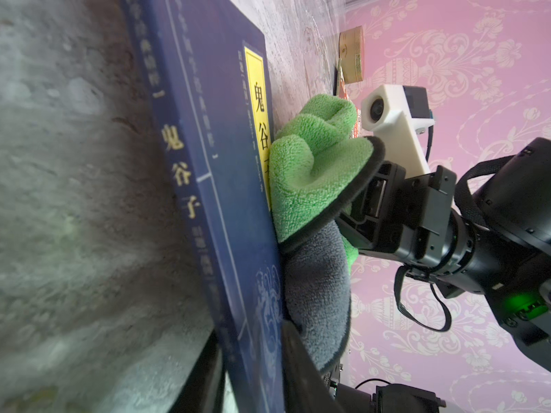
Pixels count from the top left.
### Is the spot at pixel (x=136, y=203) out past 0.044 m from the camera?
yes

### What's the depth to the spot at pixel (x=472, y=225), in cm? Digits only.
21.5

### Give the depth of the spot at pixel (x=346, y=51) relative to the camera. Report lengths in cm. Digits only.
48.5

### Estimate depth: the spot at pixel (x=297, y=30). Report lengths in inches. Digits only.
9.8

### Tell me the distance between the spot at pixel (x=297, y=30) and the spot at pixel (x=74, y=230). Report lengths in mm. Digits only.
273

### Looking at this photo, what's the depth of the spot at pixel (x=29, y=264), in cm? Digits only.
5.6

